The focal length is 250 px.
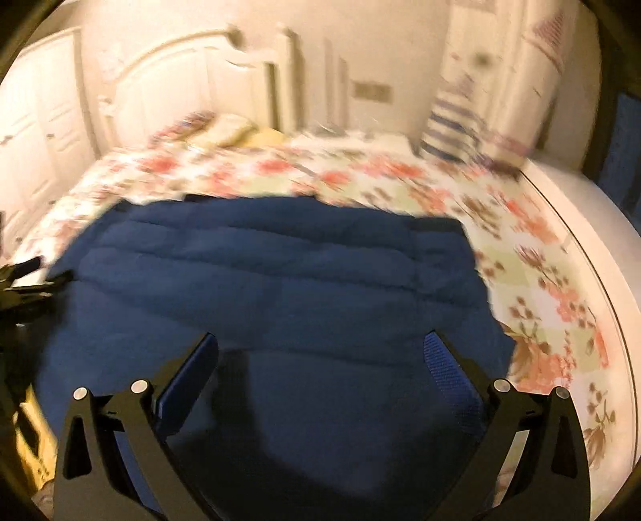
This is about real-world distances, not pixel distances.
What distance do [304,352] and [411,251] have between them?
0.363ft

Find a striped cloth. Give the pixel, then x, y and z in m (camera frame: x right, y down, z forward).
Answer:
[453, 124], at (0.450, -0.479, 0.665)

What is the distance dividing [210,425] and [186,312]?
76 millimetres

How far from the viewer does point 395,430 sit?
0.10m

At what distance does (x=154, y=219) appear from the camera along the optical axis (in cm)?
23.0

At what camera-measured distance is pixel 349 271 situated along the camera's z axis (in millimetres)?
166

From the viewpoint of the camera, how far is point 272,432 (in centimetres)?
9.5

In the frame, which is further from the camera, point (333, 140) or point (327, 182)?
point (333, 140)

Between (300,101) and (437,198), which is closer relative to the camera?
(437,198)

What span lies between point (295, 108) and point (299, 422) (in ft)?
4.07

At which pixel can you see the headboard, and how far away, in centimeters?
[192, 76], 90.6 centimeters

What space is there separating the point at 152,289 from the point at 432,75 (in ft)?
4.04

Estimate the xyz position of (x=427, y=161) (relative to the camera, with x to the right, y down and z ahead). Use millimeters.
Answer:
(213, -208, 440)

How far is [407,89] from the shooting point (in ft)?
2.85

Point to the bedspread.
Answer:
[541, 281]

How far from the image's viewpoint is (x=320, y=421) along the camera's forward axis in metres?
0.10

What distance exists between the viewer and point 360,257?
17.5 cm

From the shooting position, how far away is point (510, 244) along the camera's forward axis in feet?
0.87

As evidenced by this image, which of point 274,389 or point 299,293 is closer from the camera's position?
point 274,389

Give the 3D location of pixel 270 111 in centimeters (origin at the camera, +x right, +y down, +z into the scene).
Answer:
(-25.9, -75.6, 103.7)
